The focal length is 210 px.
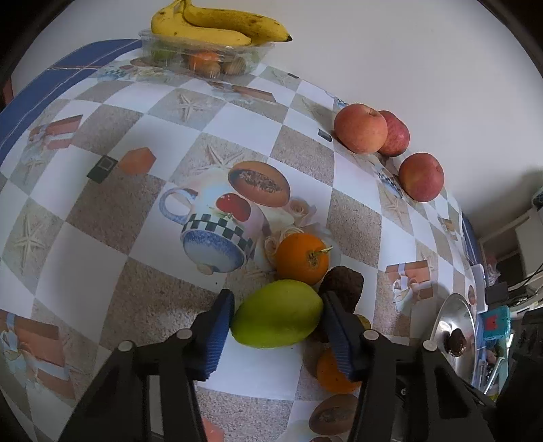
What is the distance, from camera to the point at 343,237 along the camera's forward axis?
17.8 cm

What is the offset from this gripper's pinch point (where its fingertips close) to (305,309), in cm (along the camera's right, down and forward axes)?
(1.7, 0.3, -2.5)

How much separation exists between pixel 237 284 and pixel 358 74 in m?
0.38

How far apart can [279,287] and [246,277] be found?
33mm

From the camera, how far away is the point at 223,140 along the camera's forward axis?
166mm

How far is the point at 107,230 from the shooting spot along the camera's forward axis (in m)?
0.11

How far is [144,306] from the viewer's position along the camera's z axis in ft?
0.34

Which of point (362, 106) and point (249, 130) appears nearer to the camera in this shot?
point (249, 130)

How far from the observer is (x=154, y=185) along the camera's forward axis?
13.0cm

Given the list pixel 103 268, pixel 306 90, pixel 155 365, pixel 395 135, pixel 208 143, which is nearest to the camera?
pixel 155 365

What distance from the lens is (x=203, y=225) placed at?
13.6cm

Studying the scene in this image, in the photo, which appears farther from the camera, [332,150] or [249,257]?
[332,150]

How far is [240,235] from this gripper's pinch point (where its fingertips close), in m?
0.05

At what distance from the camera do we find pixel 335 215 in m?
0.18

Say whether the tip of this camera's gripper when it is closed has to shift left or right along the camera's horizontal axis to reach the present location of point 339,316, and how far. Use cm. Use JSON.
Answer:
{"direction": "right", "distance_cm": 3.1}

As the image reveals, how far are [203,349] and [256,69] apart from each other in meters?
0.37

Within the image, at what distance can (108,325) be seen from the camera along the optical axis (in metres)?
0.09

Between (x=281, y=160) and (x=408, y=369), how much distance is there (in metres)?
0.18

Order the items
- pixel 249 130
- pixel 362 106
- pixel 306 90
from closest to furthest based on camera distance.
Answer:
pixel 249 130 → pixel 362 106 → pixel 306 90

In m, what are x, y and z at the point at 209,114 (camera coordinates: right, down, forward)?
(-0.064, -0.123, 0.173)

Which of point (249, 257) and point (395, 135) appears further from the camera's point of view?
point (395, 135)

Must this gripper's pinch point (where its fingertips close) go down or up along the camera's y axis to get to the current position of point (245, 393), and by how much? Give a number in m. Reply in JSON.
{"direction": "down", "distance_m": 0.062}

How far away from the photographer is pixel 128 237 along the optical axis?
0.11 m

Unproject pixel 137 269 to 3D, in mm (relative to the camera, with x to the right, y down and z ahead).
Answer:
(-85, 19, 108)

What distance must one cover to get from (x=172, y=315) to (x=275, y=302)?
0.06 metres

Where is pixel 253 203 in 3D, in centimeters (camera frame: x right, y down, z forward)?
(-1.7, -2.7, 15.6)

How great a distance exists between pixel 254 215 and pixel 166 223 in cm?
6.4
